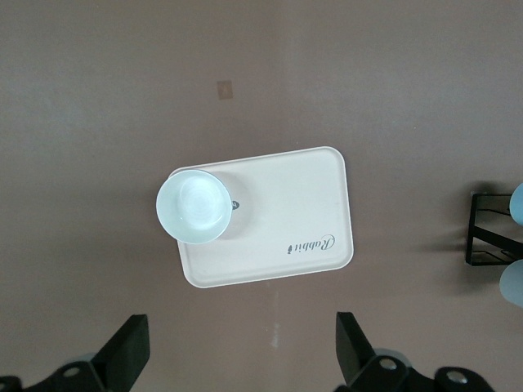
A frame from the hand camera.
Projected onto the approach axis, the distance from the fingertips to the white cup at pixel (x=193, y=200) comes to 15 in.
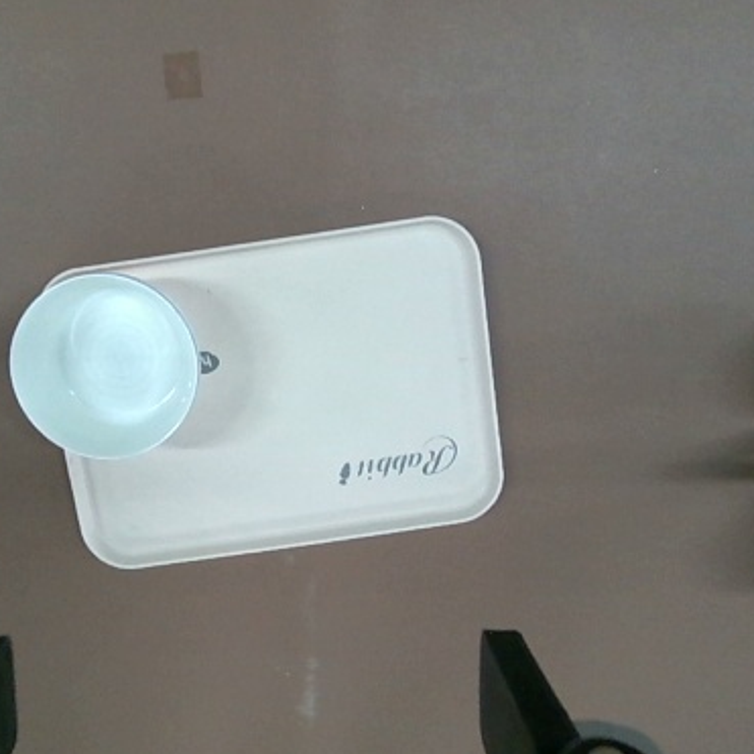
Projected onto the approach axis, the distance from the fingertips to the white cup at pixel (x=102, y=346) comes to 15 in.
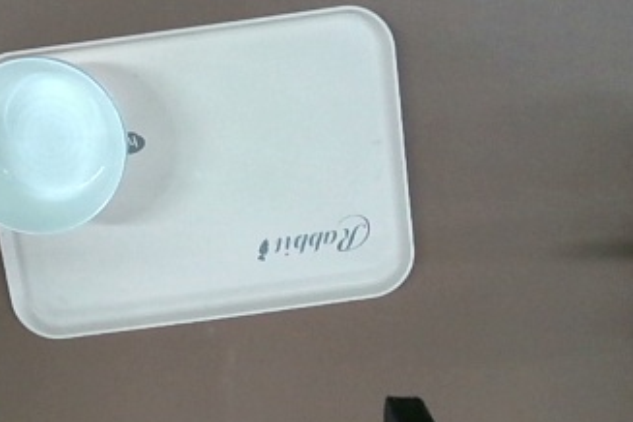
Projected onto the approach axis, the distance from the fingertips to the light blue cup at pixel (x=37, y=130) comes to 15 in.
